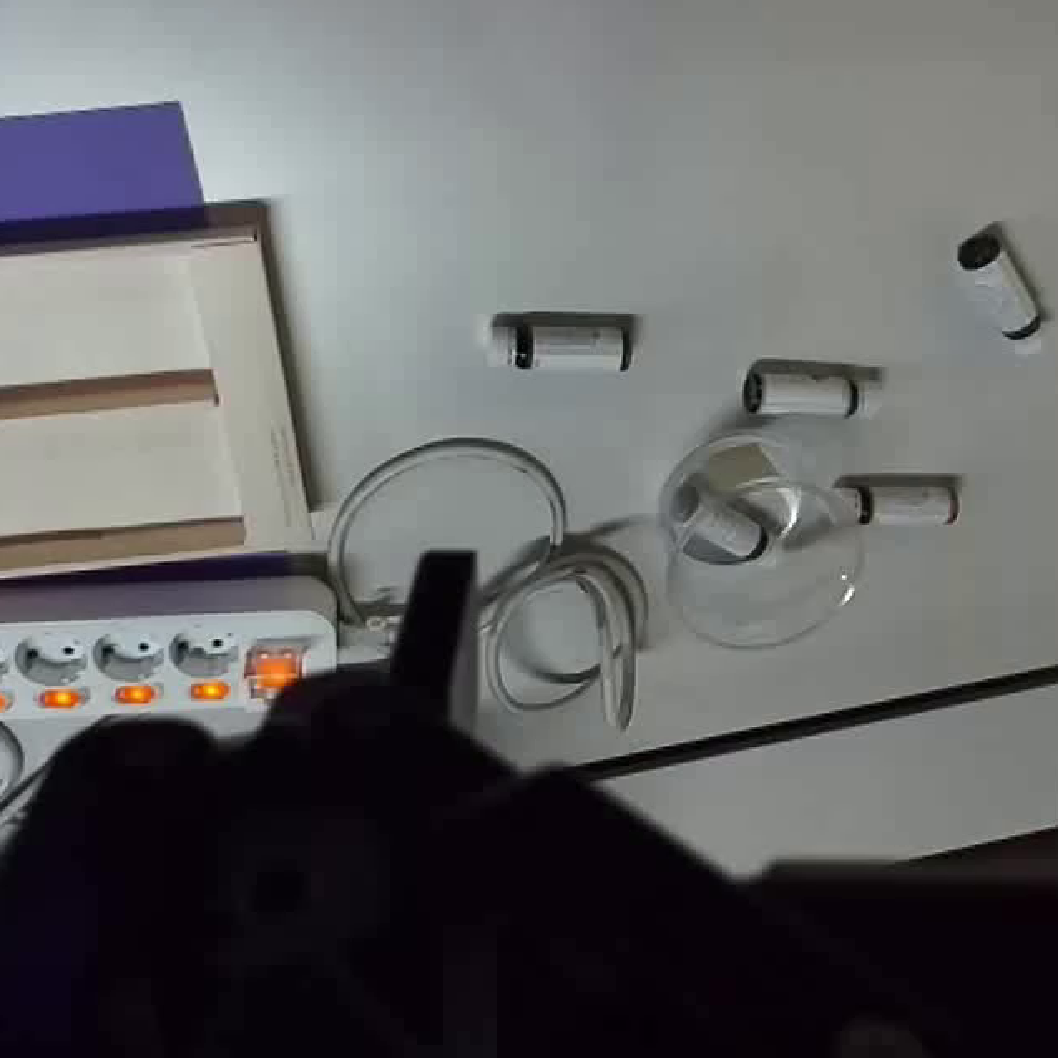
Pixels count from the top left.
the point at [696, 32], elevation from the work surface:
0 mm
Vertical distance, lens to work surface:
619 mm
